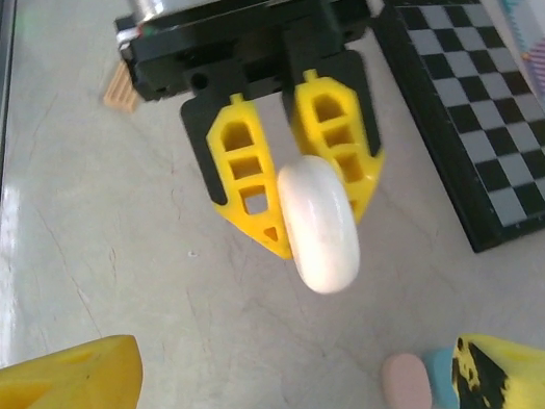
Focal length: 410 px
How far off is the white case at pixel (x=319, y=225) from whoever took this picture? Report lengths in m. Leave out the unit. 0.133
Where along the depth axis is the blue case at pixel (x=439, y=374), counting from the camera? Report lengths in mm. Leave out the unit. 389
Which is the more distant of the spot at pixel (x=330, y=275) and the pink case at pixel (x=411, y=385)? pink case at pixel (x=411, y=385)
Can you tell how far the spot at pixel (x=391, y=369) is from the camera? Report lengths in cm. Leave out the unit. 38.1
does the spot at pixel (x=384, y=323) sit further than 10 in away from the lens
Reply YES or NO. YES
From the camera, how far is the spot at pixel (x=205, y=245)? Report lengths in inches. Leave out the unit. 15.9
